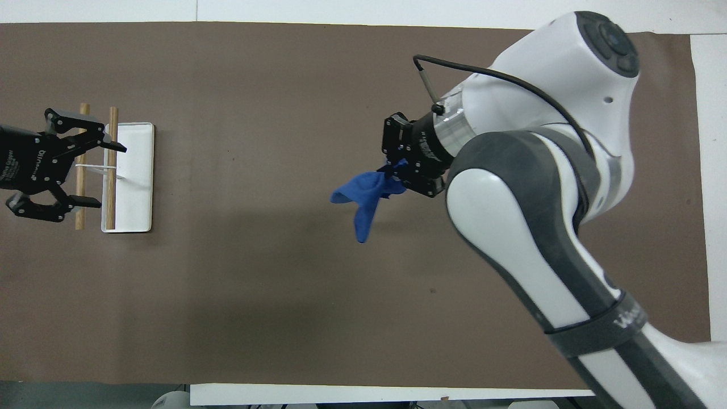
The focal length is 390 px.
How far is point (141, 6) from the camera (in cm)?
89.2
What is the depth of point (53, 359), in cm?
81.7
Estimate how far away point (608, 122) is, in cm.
31.2
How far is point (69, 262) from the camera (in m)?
0.839
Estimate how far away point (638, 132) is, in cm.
87.3
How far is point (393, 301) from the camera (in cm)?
83.7
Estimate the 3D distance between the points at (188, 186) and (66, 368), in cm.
45.7
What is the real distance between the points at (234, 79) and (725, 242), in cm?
114.8
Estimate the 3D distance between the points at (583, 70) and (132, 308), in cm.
89.8
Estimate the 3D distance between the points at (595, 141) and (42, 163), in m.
0.587
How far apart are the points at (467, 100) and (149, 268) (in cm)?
76.4
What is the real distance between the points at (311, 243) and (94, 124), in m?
0.457
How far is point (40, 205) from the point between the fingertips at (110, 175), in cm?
9.1
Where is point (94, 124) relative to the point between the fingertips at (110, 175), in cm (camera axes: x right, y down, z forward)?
2.2, -6.2, -6.6
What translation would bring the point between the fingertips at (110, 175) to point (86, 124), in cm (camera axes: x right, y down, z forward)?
1.8, -6.0, -7.5
